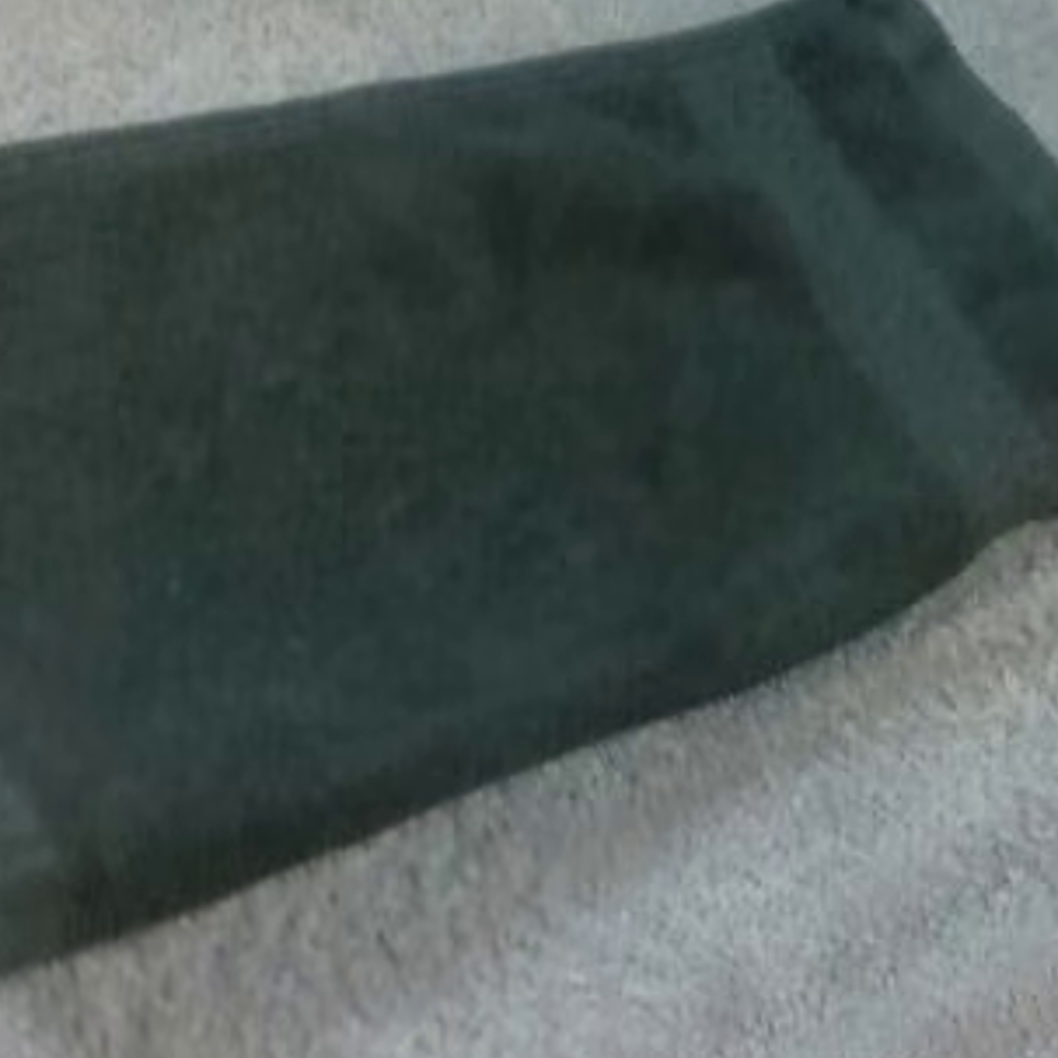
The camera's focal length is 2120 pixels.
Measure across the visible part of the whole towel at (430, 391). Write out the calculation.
True size ≈ 13.4 cm
Edges: (316, 102), (571, 745)
Size in the image = √((571 - 316)² + (745 - 102)²) = 692 px
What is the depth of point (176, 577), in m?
0.360
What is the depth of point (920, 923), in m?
0.400
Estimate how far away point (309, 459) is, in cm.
37.8
